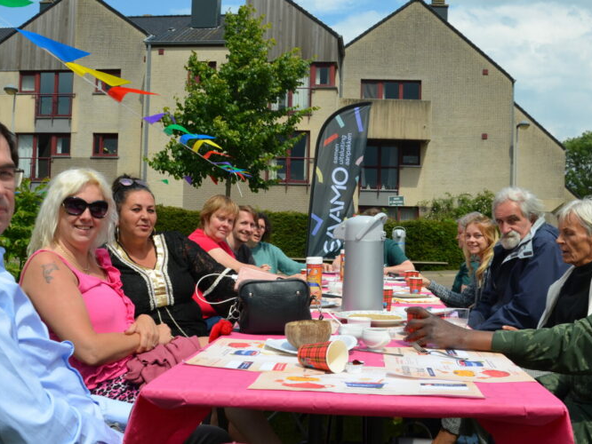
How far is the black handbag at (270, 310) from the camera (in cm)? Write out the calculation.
Endpoints: (237, 306), (310, 306)
Actual size: about 31.5 cm
Apparent size = 310 - 237 = 73 px
Focal length: about 600 px
Depth = focal length * actual size / apparent size = 600 * 31.5 / 73 = 258.9 cm
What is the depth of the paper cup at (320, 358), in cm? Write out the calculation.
Endpoints: (297, 356), (349, 356)
Actual size: about 17.1 cm
Apparent size = 349 - 297 = 52 px
Depth = focal length * actual size / apparent size = 600 * 17.1 / 52 = 197.3 cm
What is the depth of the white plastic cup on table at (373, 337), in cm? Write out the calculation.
Endpoints: (359, 339), (391, 339)
Actual size: about 12.5 cm
Apparent size = 391 - 359 = 32 px
Depth = focal length * actual size / apparent size = 600 * 12.5 / 32 = 234.4 cm
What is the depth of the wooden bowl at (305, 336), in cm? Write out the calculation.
Endpoints: (284, 335), (332, 329)
Actual size: about 17.6 cm
Apparent size = sqrt((332 - 284)^2 + (335 - 329)^2) = 48 px
Depth = focal length * actual size / apparent size = 600 * 17.6 / 48 = 220.0 cm
